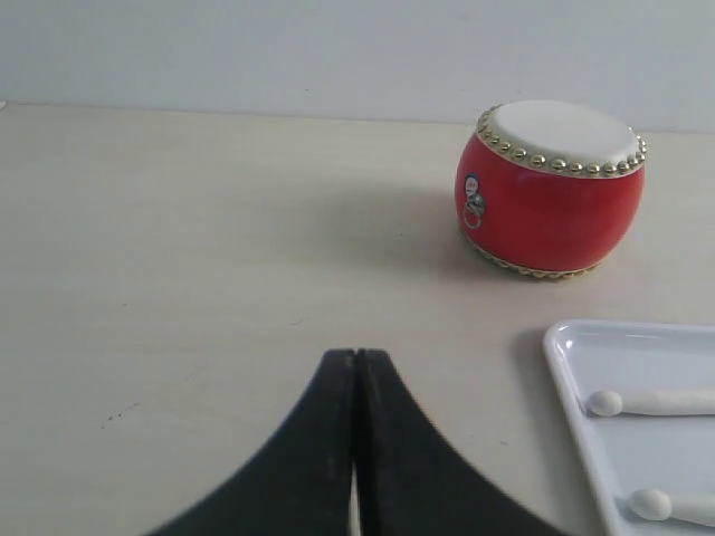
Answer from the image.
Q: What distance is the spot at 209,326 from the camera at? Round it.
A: The camera sees the spot at 209,326 at a depth of 15 in.
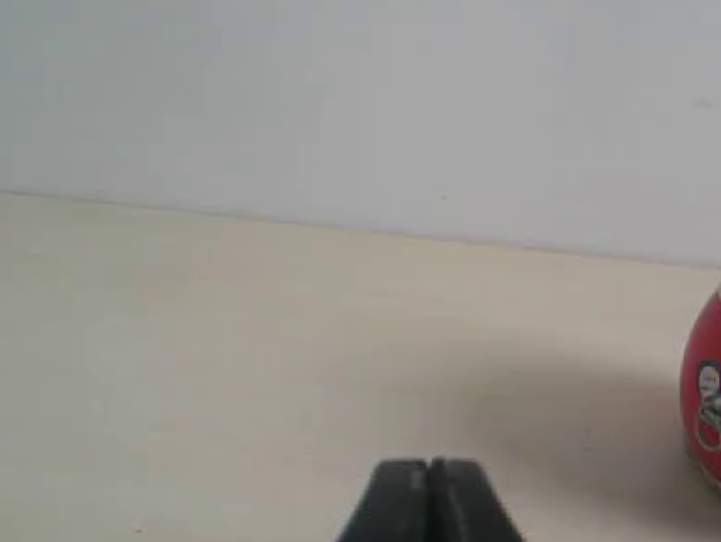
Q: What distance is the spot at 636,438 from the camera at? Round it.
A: The camera sees the spot at 636,438 at a depth of 19 in.
